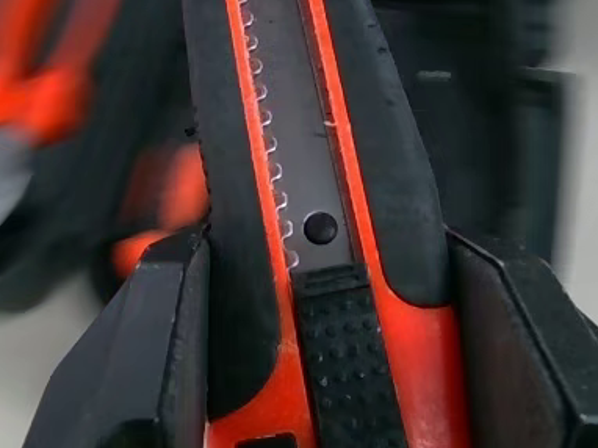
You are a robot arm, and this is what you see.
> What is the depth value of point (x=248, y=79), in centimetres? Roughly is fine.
10 cm
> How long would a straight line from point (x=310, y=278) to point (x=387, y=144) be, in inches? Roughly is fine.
1 in
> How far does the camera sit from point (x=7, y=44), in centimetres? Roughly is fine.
22 cm
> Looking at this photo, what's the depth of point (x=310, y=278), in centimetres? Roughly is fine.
9 cm
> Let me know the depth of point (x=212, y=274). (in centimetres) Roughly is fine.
9 cm
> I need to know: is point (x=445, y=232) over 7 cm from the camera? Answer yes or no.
Yes
